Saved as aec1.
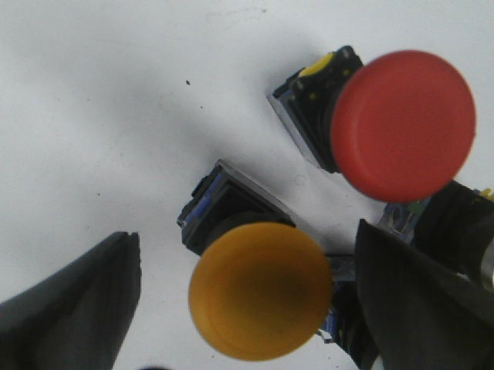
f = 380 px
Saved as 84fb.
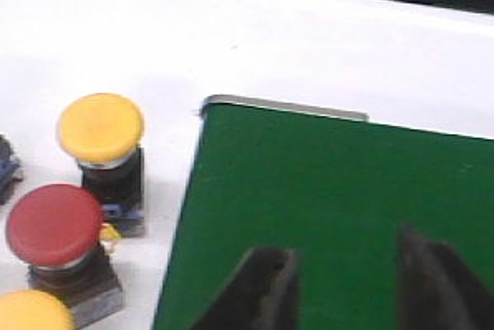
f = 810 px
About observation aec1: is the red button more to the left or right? right
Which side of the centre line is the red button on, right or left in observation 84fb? left
